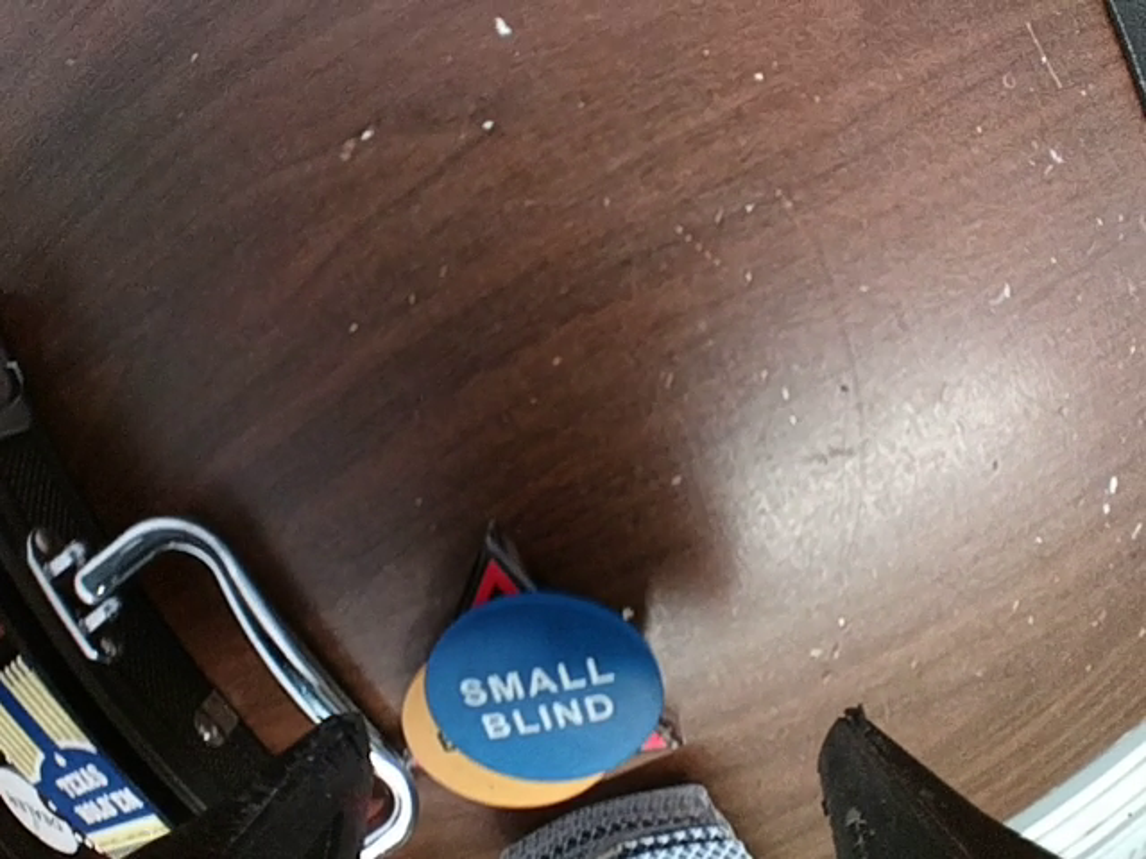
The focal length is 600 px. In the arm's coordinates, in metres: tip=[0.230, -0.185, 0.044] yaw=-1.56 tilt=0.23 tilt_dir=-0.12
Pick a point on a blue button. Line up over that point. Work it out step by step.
Blue button: pixel (543, 684)
Where the gripper would land: (593, 689)
Error right in the image ≈ -0.010 m
Error up in the image ≈ 0.001 m
Image right, in the arm's axes = (cos(yaw), sin(yaw)) = (cos(-1.56), sin(-1.56)) = (0.011, -1.000)
Image up, in the arm's axes = (-sin(yaw), cos(yaw)) = (1.000, 0.011)
Move = error right * image right + error up * image up = -0.010 * (0.011, -1.000) + 0.001 * (1.000, 0.011) = (0.001, 0.010) m
New position = tip + move = (0.230, -0.185) + (0.001, 0.010) = (0.231, -0.175) m
Distance to move = sqrt(0.001^2 + 0.010^2) = 0.010 m
Lined up already (within 0.02 m)? 0.010 < 0.02, so yes
